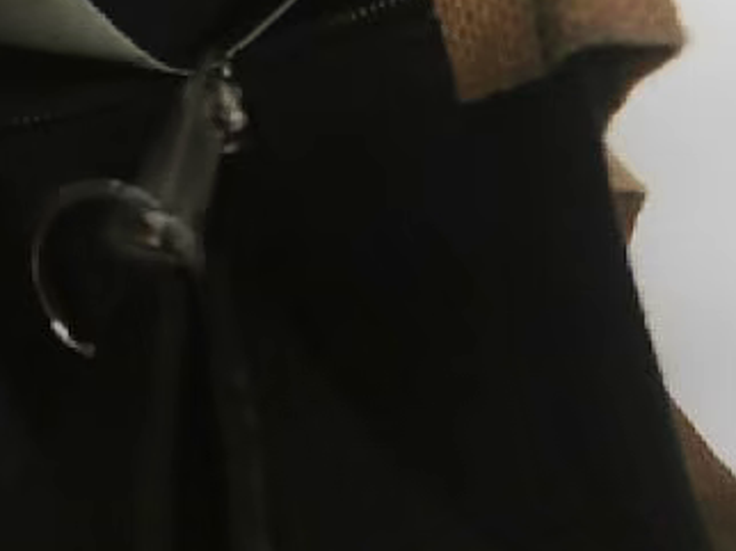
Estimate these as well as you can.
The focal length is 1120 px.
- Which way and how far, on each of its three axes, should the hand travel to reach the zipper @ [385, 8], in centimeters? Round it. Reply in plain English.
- I can touch the zipper @ [385, 8] with my fingertips by moving 2cm right, 3cm up and 2cm forward.
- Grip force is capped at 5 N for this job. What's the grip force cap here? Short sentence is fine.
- The grip force cap is 5 N.
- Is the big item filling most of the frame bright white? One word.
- No
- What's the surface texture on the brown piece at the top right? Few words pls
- Fine, grainy texture
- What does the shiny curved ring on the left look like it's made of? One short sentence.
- The ring looks like it's made of metal.
